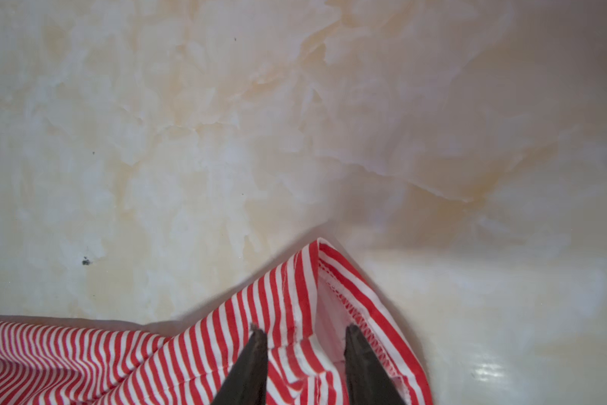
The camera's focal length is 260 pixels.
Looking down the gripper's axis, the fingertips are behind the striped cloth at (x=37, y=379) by 68 millimeters.
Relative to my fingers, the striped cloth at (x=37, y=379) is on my left.
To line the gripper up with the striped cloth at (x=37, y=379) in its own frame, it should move 234 millimeters left and 141 millimeters down.
